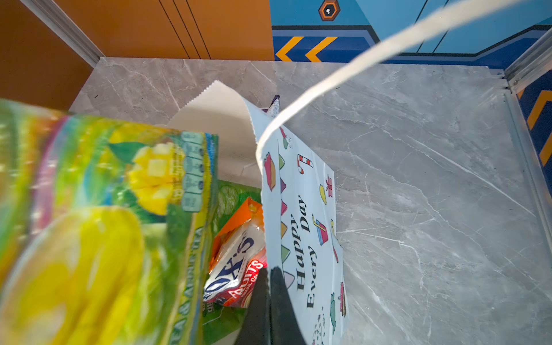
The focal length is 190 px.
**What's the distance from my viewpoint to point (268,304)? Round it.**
7 cm

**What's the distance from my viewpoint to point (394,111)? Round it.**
44 cm

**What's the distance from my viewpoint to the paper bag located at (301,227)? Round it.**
14 cm

